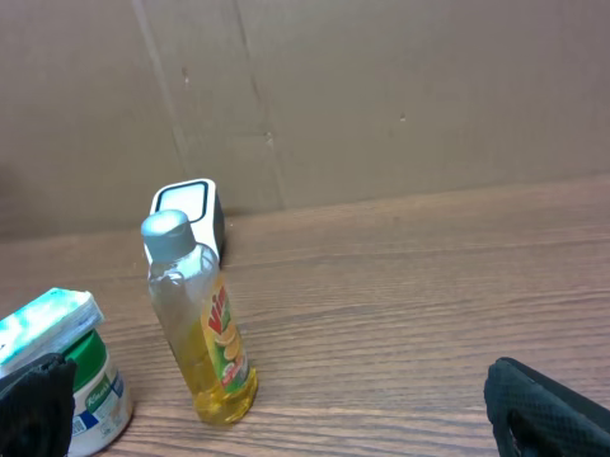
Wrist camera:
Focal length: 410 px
Prompt: Does the spot at (337, 264) appear deeper in the image than the spot at (336, 199)? Answer yes or no.
Response: no

Prompt: how far away is the spot at (409, 155) from the camera in this shot
(in cm) Round it. Just the number.
Response: 59

Prompt: So how far away from us is the spot at (254, 399) in this picture, in cm? Round it. Just the number.
Response: 33

Prompt: Tell me the distance between the camera and the spot at (594, 325). (in cm) Round it. Just the number.
Response: 33

Prompt: Which has the lower depth value, the spot at (196, 189) or the spot at (87, 188)?
Response: spot at (196, 189)

